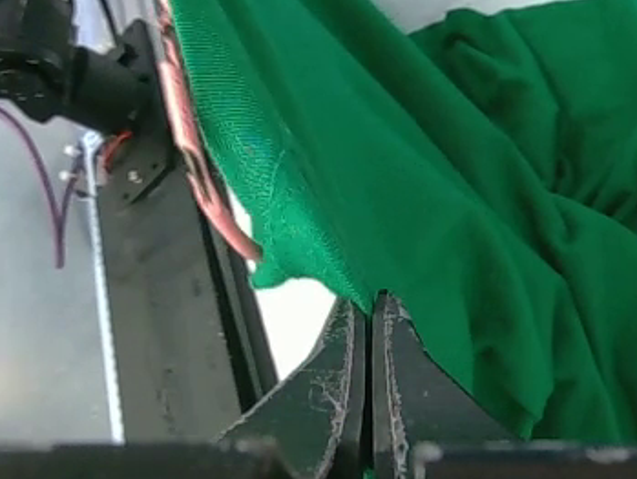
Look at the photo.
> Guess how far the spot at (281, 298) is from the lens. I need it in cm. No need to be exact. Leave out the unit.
45
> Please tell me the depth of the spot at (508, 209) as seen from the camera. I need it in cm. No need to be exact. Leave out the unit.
29
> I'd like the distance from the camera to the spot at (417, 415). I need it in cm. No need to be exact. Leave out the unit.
9
